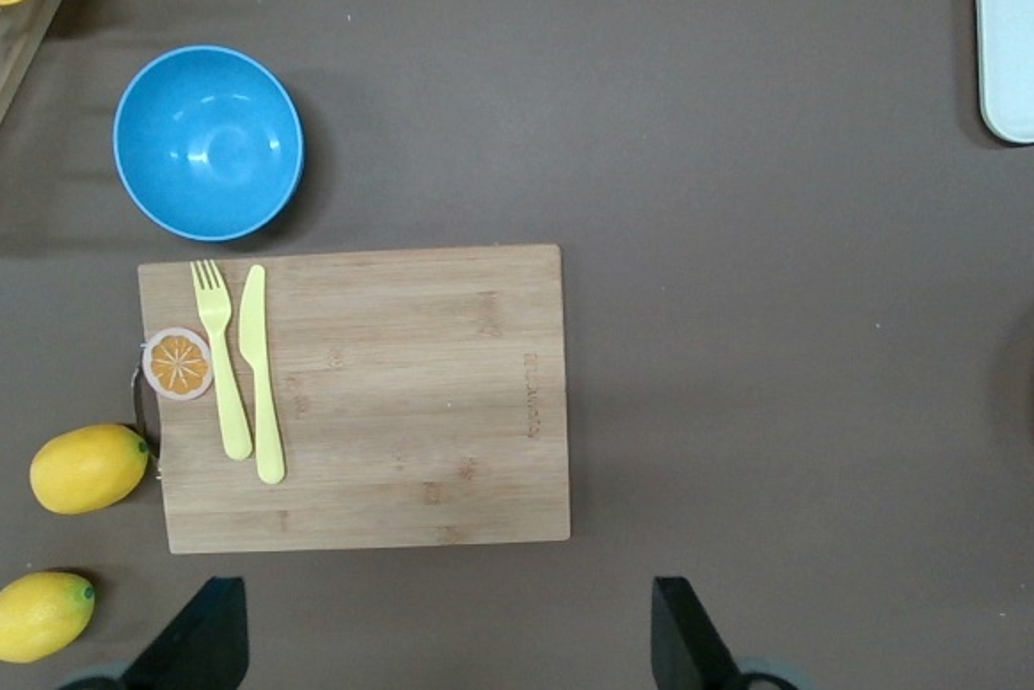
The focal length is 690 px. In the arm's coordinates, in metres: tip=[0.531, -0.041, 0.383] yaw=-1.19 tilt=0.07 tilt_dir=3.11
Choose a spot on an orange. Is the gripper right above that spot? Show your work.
Orange: pixel (178, 358)
Going straight down, the gripper lands at: (494, 337)
Error right in the picture ~ -0.249 m
Error up in the picture ~ -0.011 m
Picture right, in the arm's axes = (cos(yaw), sin(yaw)) = (cos(-1.19), sin(-1.19)) = (0.372, -0.928)
Picture up, in the arm's axes = (-sin(yaw), cos(yaw)) = (0.928, 0.372)
Move = error right * picture right + error up * picture up = -0.249 * (0.372, -0.928) + (-0.011) * (0.928, 0.372) = (-0.103, 0.227) m
Goal = tip + move = (0.531, -0.041) + (-0.103, 0.227) = (0.428, 0.186) m
Length of the move = sqrt((-0.103)**2 + 0.227**2) = 0.249 m
Lined up (within 0.02 m)? 0.249 >= 0.02, so no
